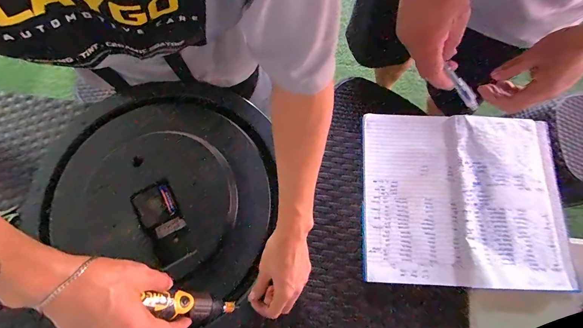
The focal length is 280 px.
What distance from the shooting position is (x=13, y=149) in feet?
1.748

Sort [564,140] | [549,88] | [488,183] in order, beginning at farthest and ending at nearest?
[564,140] → [488,183] → [549,88]

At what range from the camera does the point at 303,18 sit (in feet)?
0.775

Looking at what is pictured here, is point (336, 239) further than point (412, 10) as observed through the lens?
Yes

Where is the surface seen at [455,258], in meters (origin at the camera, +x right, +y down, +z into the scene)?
(0.262, 0.151, 0.449)

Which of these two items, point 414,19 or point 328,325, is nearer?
point 414,19

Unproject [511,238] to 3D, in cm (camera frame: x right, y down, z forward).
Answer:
(35.1, 11.9, 44.7)

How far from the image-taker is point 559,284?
42.6 centimetres

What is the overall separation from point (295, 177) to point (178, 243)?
23.9 cm

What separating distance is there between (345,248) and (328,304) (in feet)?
0.308

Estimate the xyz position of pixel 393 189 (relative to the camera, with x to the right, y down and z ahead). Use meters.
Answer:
(0.174, 0.043, 0.480)

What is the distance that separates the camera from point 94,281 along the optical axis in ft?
0.860

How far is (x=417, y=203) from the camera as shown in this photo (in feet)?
1.549

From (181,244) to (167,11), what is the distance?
34.2 centimetres

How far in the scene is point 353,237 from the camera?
19.00 inches

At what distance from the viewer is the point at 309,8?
0.229 m

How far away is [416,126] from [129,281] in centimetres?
47.8

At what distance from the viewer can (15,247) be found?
0.788 feet

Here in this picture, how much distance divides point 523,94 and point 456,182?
16.2cm

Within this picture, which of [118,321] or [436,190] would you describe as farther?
[436,190]

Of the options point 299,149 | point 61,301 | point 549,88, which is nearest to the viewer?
point 61,301

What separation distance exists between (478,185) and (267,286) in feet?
1.242

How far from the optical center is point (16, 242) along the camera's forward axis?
0.243 metres
